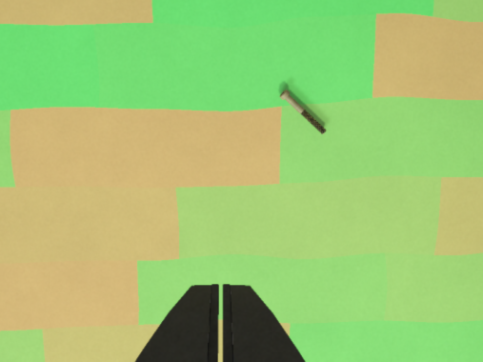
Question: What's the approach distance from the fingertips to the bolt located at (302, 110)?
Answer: Around 9.0 centimetres.

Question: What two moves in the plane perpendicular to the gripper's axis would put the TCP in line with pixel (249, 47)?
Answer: 1.3 centimetres right and 6.7 centimetres up.

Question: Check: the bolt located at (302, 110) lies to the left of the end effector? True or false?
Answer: False.

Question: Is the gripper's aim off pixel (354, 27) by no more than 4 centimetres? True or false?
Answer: False.

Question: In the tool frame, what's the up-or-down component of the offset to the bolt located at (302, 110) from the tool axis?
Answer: 3.8 centimetres up.

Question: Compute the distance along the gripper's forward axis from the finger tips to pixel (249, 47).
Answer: Around 9.2 centimetres.

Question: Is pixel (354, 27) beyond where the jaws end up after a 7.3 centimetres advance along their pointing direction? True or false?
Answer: True.

